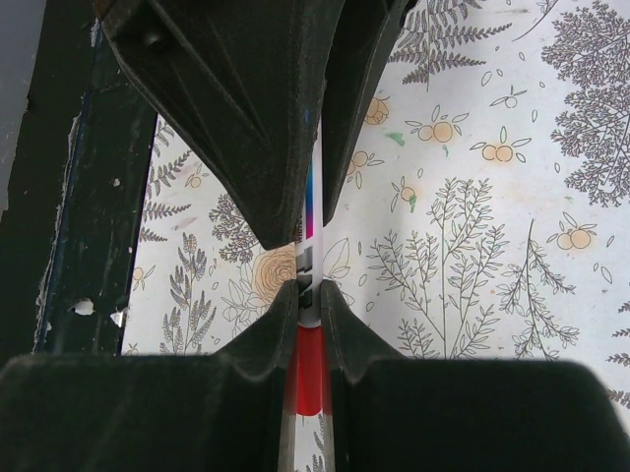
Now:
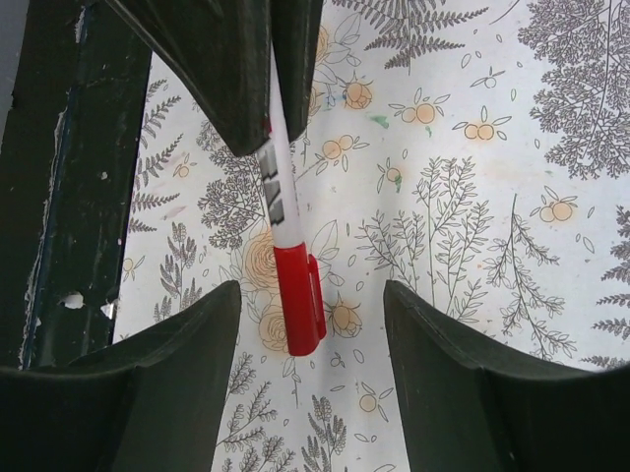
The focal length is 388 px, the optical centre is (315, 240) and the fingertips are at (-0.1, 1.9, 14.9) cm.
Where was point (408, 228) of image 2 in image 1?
[420, 250]
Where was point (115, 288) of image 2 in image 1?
[125, 297]
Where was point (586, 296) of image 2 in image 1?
[602, 327]
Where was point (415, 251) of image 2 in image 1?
[428, 273]
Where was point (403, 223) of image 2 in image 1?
[415, 244]
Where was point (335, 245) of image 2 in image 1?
[346, 263]
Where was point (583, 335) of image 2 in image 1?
[597, 368]
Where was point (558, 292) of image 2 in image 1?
[573, 322]
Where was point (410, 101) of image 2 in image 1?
[428, 119]
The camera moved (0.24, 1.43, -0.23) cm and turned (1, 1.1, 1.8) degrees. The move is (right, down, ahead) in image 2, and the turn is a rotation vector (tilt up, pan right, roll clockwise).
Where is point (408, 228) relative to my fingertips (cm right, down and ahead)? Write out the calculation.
In image 1: (420, 250)
Lens distortion: small
Without the rotation = (420, 250) rotated by (-1, -1.1, -1.8) degrees = (412, 254)
Disparity in y = 254 - 228 = 26 px
Pixels from centre = 254 - 240 = 14 px
Depth = (focal length · move down - pixels from centre · move ahead) / disparity = (388 · 1.43 - 14 · (-0.23)) / 26 = (554.84 - (-3.22)) / 26 = 558.06 / 26 = 21.5 cm
Right of the camera = (x - centre x) · depth / focal length = (408 - 315) · 21.5 / 388 = 5.2 cm
Down from the camera = (y - centre y) · depth / focal length = (228 - 240) · 21.5 / 388 = -0.7 cm
From the fingertips = (right, down, depth) - fingertips = (5.2, -0.7, 21.5) - (-0.1, 1.9, 14.9) = (5.3, -2.6, 6.6) cm
Would closing now pinch that exact spot? no
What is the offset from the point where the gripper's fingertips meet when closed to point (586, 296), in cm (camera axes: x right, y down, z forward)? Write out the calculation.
In image 1: (602, 327)
Lens distortion: small
Without the rotation = (602, 327) rotated by (-1, -1.1, -1.8) degrees = (594, 324)
Disparity in y = 324 - 296 = 28 px
Pixels from centre = 324 - 240 = 84 px
Depth = (focal length · move down - pixels from centre · move ahead) / disparity = (388 · 1.43 - 84 · (-0.23)) / 28 = (554.84 - (-19.32)) / 28 = 574.16 / 28 = 20.5 cm
Right of the camera ≈ 14.5 cm
Down from the camera ≈ 3.0 cm
From the fingertips = (right, down, depth) - fingertips = (14.5, 3.0, 20.5) - (-0.1, 1.9, 14.9) = (14.6, 1.1, 5.6) cm
Would closing now pinch that exact spot? no
